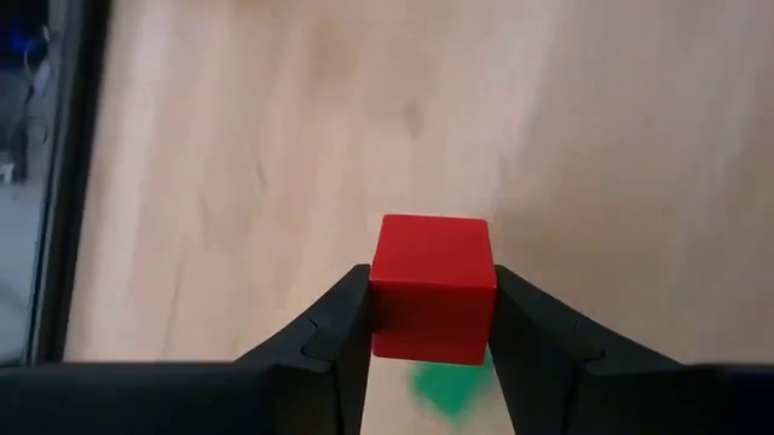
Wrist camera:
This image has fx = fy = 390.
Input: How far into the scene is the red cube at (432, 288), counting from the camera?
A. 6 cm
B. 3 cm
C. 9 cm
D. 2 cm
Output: C. 9 cm
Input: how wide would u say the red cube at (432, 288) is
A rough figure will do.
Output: 3 cm
